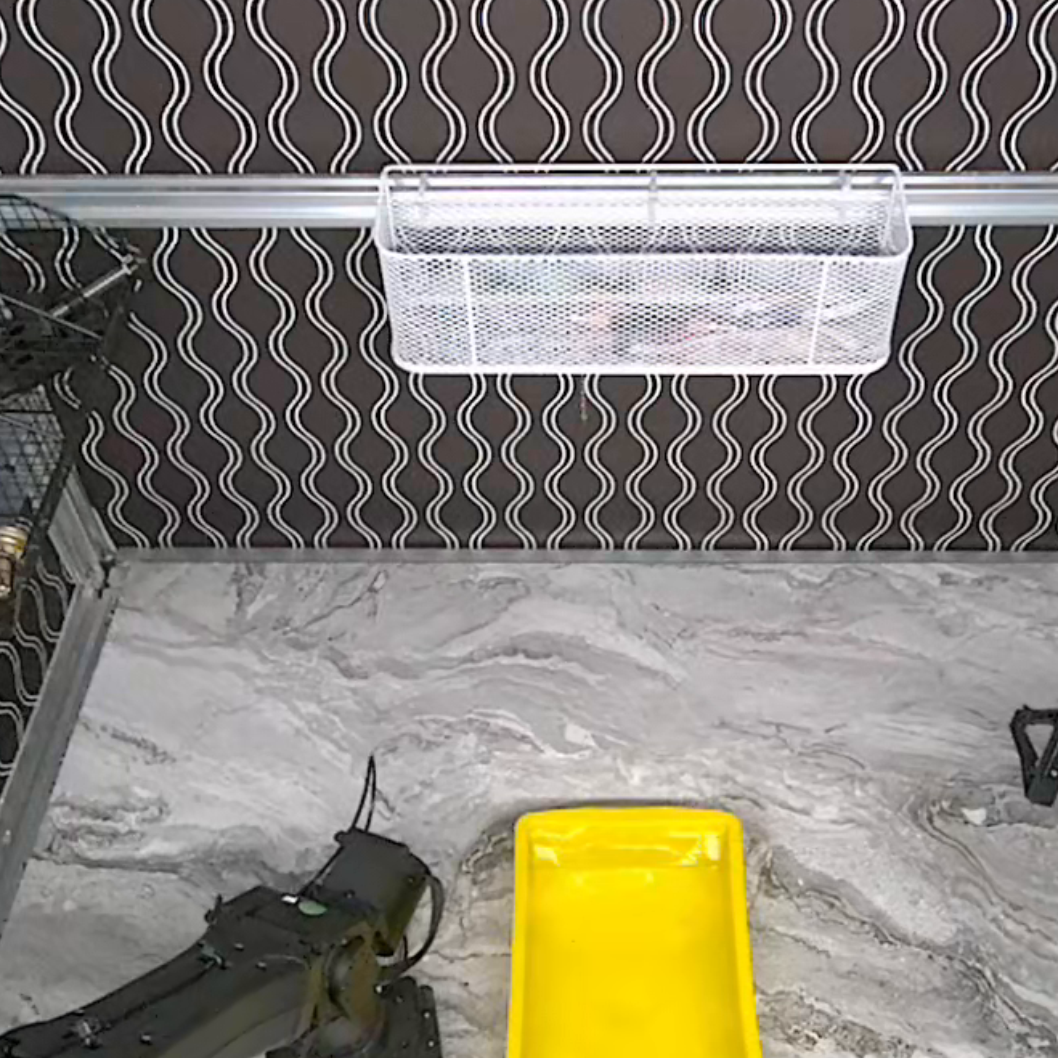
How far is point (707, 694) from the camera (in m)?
1.124
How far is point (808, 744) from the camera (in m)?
1.087
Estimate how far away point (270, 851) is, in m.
1.019
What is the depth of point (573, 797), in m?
1.052
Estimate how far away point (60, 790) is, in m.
1.052
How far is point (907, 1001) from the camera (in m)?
0.936
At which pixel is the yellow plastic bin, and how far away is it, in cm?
(636, 989), 92.7 cm
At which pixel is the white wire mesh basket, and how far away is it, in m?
(641, 272), 0.616 m
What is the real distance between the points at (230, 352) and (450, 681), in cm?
35.9
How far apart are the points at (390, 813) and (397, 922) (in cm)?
27.8
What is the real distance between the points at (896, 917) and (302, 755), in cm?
53.5
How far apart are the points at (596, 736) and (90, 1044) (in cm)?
63.8
